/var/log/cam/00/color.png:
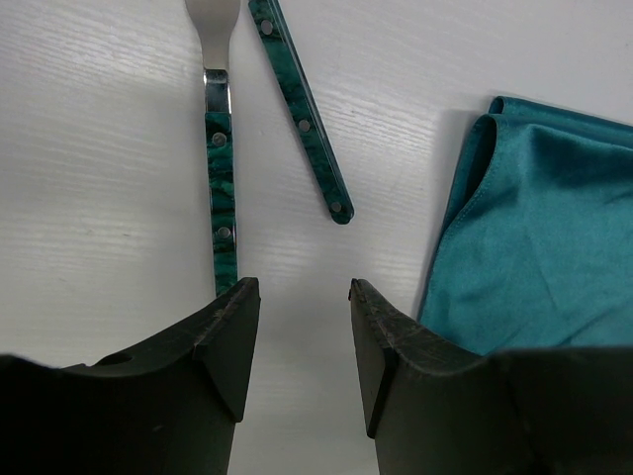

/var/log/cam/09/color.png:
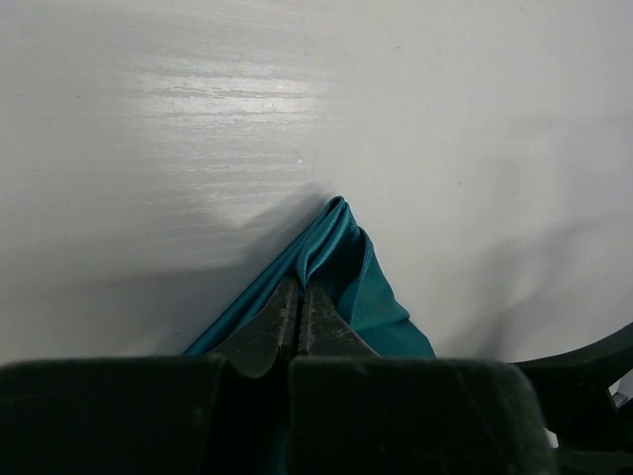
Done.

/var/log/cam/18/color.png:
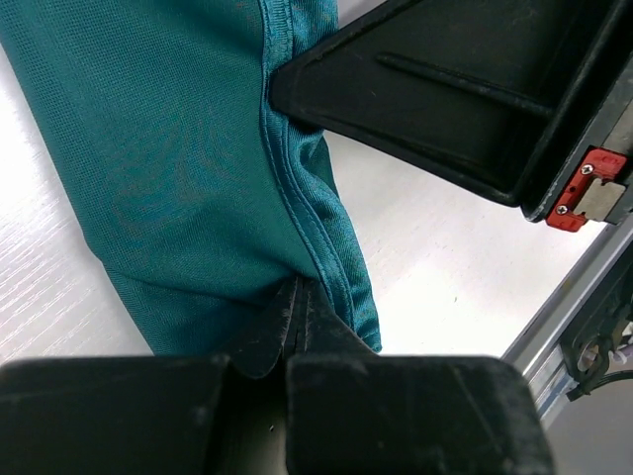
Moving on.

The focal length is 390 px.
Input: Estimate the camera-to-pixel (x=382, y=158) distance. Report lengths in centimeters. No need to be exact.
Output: 16 centimeters
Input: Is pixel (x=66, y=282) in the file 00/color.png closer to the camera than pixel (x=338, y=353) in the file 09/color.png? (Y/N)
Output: N
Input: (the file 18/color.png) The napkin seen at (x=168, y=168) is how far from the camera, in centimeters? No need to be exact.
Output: 11 centimeters
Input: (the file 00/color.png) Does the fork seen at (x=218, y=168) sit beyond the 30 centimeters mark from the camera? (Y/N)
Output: N
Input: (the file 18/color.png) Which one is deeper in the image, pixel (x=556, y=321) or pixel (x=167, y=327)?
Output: pixel (x=556, y=321)
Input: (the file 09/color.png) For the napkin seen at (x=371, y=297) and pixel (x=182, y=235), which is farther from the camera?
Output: the napkin seen at (x=371, y=297)
